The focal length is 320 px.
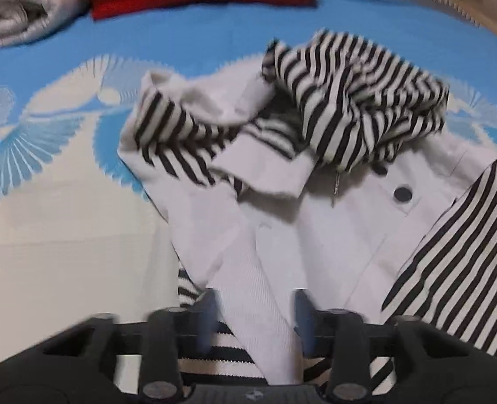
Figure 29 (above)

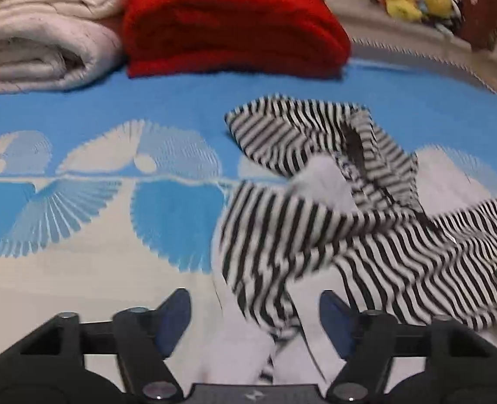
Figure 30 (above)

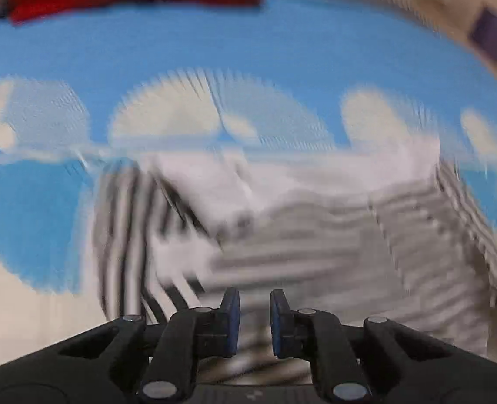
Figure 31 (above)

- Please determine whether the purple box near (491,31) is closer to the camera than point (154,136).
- No.
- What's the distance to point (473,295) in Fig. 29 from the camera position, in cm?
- Approx. 25.9 centimeters.
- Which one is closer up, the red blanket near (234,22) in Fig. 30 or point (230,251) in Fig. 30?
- Point (230,251) in Fig. 30.
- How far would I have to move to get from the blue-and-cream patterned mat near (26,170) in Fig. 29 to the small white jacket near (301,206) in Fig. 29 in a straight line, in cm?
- Approx. 31.9 centimeters.
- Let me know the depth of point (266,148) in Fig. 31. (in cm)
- Approx. 36.9 centimeters.
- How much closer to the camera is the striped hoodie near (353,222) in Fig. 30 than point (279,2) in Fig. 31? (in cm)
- 32.5 centimeters.
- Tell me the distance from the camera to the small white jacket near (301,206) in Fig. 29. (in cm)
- Approx. 31.3 centimeters.
